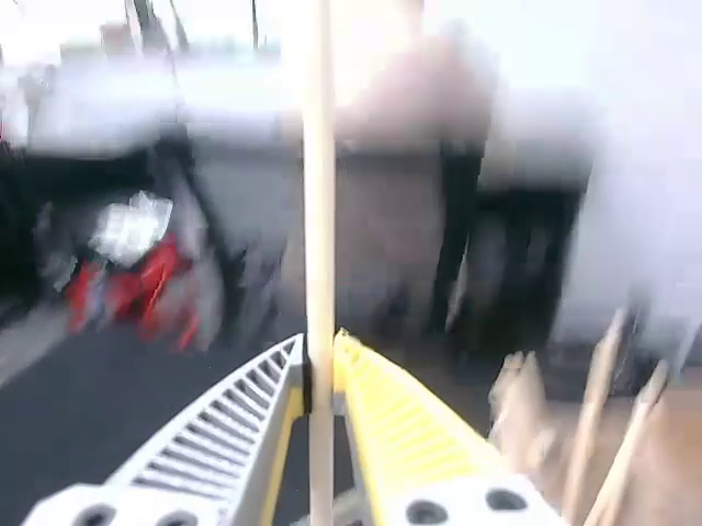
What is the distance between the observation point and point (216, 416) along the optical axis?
0.093 meters

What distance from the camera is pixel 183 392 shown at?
0.534 meters

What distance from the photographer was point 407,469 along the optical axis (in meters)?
0.082

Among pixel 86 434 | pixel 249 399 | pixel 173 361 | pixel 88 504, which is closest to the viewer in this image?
pixel 88 504

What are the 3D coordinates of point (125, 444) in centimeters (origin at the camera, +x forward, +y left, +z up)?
(46.9, 20.0, -17.6)

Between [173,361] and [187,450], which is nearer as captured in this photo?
[187,450]

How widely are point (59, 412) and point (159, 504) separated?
0.519 m

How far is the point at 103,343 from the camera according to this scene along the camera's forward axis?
61.2cm

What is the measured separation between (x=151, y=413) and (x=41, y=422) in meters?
0.105

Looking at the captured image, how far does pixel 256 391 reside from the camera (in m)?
0.101

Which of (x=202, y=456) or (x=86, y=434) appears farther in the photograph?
(x=86, y=434)

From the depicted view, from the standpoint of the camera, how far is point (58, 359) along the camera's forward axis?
583 millimetres

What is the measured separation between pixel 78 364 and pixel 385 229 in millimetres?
442

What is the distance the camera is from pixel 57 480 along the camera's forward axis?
16.87 inches

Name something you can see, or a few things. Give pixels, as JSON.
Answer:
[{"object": "single wooden chopstick", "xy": [319, 164]}]

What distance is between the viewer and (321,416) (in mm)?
125

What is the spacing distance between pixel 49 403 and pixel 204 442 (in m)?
0.524

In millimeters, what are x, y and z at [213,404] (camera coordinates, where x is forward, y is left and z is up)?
(96, 24, -29)
